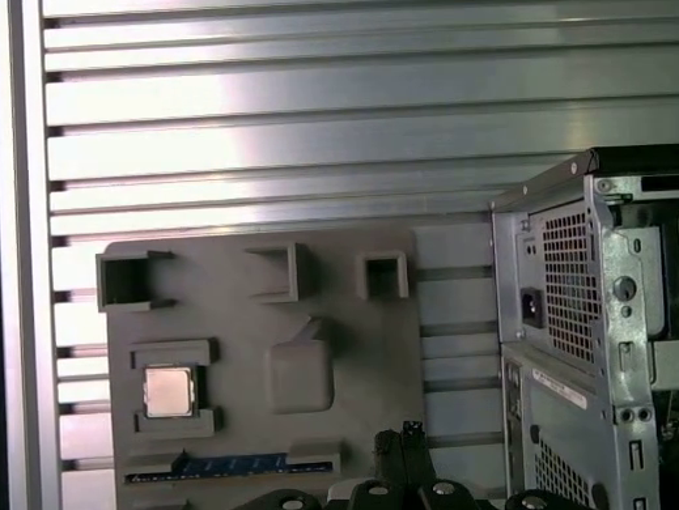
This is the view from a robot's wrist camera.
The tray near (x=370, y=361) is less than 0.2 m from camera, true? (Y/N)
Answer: N
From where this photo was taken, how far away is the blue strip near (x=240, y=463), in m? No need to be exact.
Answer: 0.35
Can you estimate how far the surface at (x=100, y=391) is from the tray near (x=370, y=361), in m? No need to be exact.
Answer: 0.19
